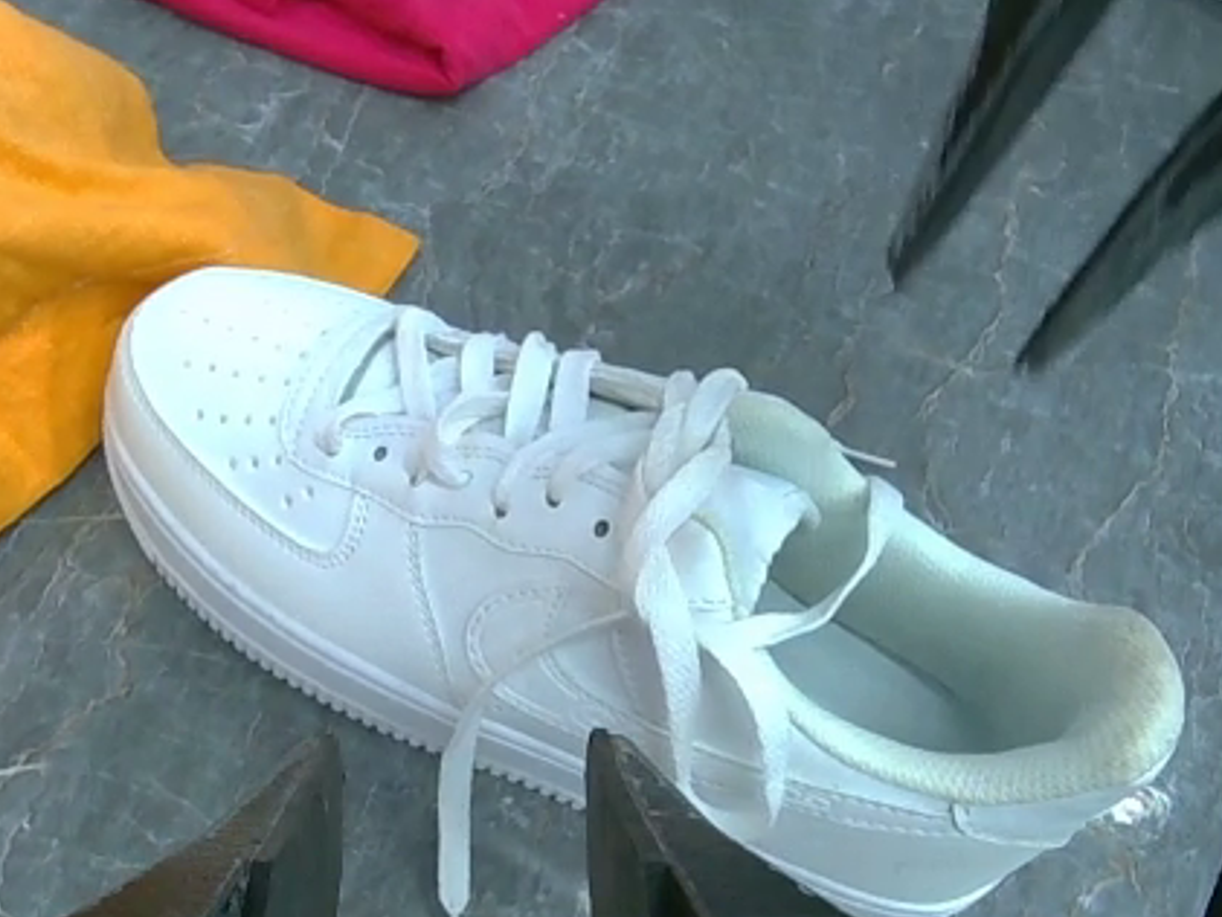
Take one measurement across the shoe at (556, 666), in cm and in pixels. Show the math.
True size ≈ 24.1 cm
Opposite edges: (169, 582), (1131, 791)
Size in the image = √((1131 - 169)² + (791 - 582)²) = 984 px
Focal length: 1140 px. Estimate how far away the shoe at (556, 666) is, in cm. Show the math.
Distance = focal length × true size / size in the image = 1140 × 24.1 / 984 = 27.9 cm
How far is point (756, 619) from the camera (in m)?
0.234
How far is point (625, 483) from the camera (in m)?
0.241
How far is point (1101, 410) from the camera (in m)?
0.399
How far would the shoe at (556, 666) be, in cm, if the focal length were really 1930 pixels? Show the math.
Distance = focal length × true size / size in the image = 1930 × 24.1 / 984 = 47.3 cm
